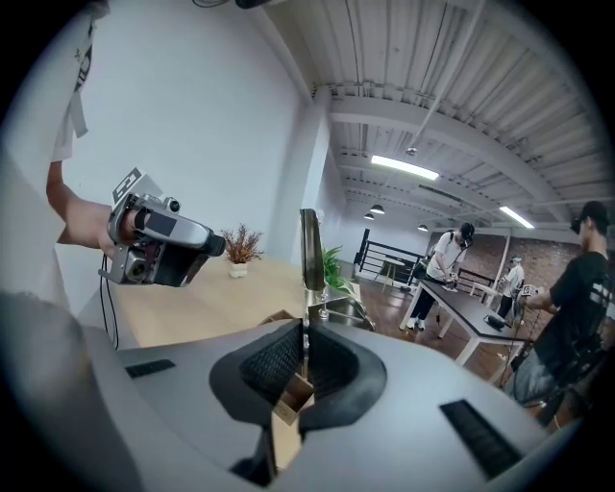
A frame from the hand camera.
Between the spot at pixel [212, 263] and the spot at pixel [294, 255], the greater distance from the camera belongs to the spot at pixel [294, 255].
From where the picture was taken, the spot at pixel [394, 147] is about 2.3 meters away.
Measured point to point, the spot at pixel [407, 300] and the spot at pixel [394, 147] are 3.1 meters apart.
